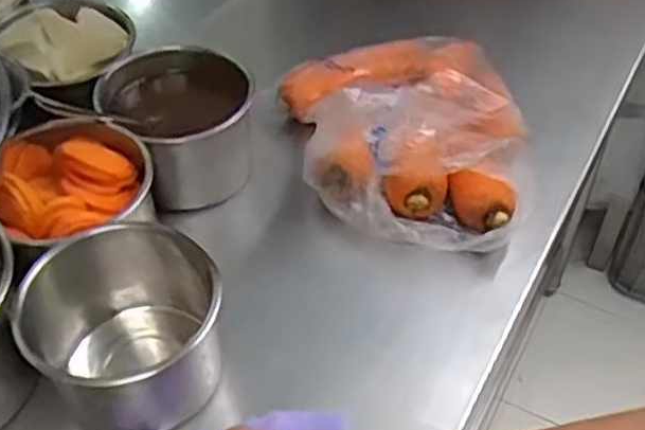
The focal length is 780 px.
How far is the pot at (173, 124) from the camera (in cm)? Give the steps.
Endpoints: (173, 45), (173, 212)
Physical size ≈ 13.6 cm
Apparent size = 212 − 45 = 167 px
Depth = focal length × physical size / apparent size = 780 × 13.6 / 167 = 63.5 cm
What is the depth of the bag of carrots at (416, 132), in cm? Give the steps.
Endpoints: (290, 114), (521, 114)
Physical size ≈ 18.7 cm
Apparent size = 521 − 290 = 231 px
Depth = focal length × physical size / apparent size = 780 × 18.7 / 231 = 63.1 cm
